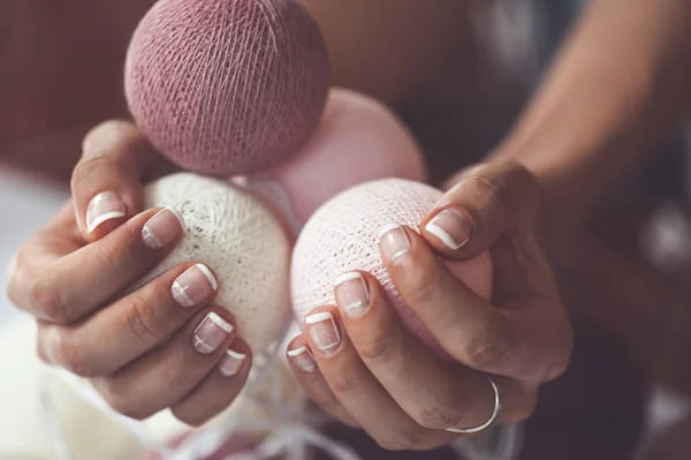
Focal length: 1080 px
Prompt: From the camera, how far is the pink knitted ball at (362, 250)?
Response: I'd estimate 32.2 centimeters.

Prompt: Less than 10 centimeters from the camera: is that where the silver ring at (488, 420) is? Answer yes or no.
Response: No.

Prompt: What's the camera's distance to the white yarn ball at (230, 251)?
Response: That's 32.9 centimeters.

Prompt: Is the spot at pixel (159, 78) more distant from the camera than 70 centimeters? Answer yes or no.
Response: No.

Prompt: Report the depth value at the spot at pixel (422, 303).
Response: Estimated at 30.9 centimeters.

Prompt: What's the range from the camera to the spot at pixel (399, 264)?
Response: That's 30.7 centimeters.

